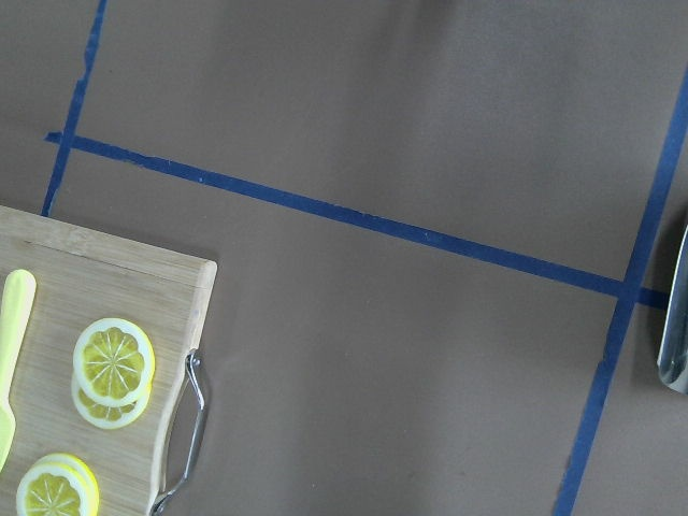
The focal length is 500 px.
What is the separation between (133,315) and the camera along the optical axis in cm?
33.8

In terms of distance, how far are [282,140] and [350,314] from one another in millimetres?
128

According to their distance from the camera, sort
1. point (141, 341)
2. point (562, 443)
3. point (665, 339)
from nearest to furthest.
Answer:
point (665, 339) < point (562, 443) < point (141, 341)

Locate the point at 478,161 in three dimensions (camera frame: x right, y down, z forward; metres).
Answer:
(0.086, -0.061, 0.319)

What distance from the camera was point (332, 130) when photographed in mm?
337

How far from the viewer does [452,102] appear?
323 mm

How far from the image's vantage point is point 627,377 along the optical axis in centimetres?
30.1

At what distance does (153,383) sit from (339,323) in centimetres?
13.2

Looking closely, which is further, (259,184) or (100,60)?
(100,60)

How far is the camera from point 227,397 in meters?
0.34

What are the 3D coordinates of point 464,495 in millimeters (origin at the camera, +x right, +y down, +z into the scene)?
(76, 152, 316)

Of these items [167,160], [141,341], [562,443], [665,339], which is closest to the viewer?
[665,339]

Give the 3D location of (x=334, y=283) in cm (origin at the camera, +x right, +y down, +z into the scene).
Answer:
(-0.7, 1.8, 33.4)

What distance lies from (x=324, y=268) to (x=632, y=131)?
0.21 meters

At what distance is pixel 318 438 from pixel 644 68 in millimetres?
312

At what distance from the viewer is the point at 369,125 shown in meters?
0.33

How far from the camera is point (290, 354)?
0.34 metres

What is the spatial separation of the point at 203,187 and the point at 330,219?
95 mm

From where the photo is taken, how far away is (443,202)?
323 mm

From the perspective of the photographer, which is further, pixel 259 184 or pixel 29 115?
pixel 29 115

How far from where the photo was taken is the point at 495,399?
314mm

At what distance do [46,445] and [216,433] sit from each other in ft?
0.39

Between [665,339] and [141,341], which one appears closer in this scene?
[665,339]
